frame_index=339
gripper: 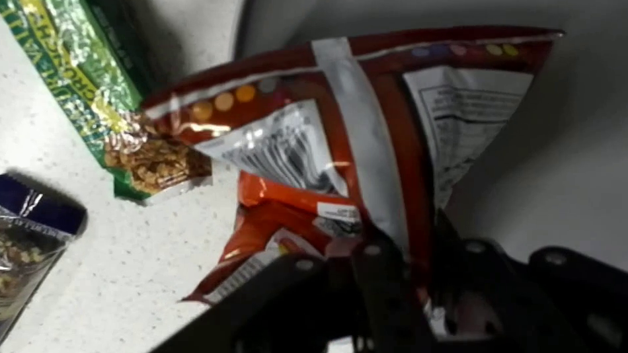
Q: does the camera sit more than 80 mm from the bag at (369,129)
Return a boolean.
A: True
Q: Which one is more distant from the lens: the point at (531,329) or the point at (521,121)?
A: The point at (521,121).
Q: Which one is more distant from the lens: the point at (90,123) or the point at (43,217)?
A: The point at (43,217).
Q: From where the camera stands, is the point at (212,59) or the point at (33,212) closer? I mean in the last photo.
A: The point at (212,59).
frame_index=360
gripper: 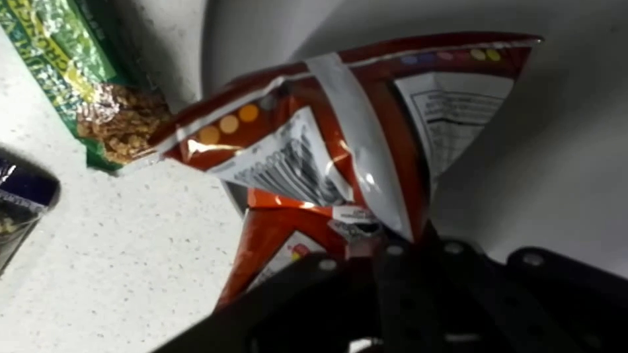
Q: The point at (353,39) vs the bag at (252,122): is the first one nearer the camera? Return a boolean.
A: False
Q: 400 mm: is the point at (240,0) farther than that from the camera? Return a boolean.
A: False
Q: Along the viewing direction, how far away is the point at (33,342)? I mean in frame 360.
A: 310 mm.
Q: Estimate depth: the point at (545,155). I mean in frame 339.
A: 201 mm.
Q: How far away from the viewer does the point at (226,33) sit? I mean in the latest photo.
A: 198 mm.
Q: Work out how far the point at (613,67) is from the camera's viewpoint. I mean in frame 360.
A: 197 mm.
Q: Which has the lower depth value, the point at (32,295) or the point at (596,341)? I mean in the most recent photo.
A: The point at (596,341).
